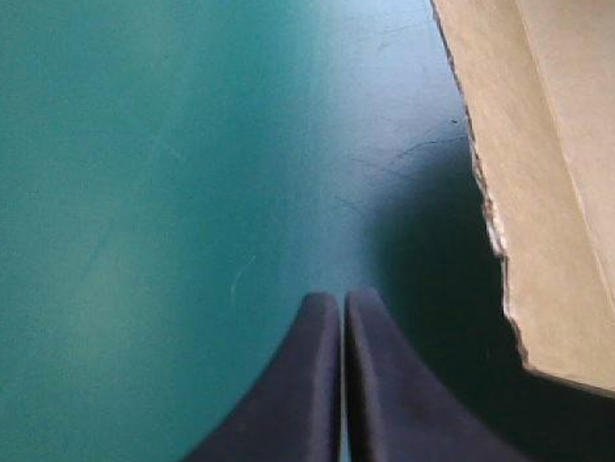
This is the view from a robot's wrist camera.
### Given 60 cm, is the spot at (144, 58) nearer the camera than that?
Yes.

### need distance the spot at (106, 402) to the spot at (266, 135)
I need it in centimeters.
15.1 cm.

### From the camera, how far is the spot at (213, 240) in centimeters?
30.4 cm.

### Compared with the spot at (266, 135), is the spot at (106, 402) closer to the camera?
Yes.

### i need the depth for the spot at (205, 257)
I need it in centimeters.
29.9 cm.

